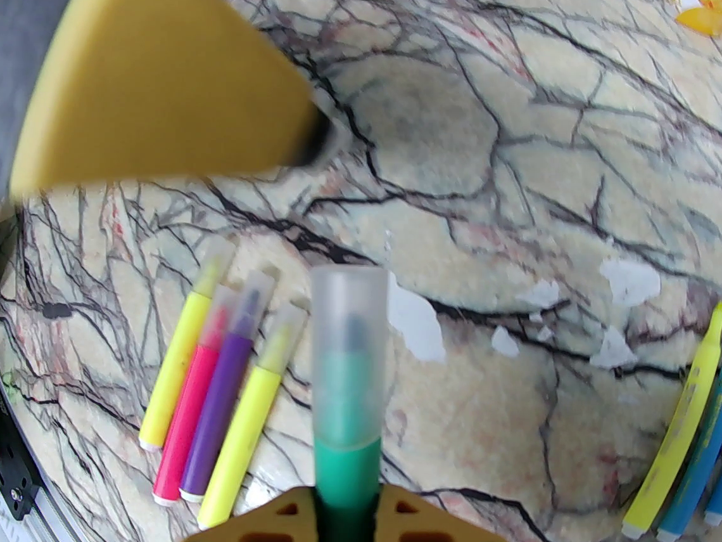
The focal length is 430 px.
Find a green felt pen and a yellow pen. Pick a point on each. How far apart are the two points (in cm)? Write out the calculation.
Green felt pen: at (350, 296), depth: about 7.6 cm
Yellow pen: at (167, 388), depth: about 21.3 cm
Gap across the image: about 11.8 cm
Depth gap = 21.3 - 7.6 = 13.7 cm
Total distance = sqrt(gap across the image^2 + depth gap^2) = sqrt(11.8^2 + 13.7^2) = 18.1 cm
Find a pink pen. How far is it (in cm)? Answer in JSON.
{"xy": [201, 371], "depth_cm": 21.2}
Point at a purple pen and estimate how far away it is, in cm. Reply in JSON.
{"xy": [232, 364], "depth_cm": 20.9}
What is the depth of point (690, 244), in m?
0.169
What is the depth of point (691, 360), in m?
0.151
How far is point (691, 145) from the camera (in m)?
0.185
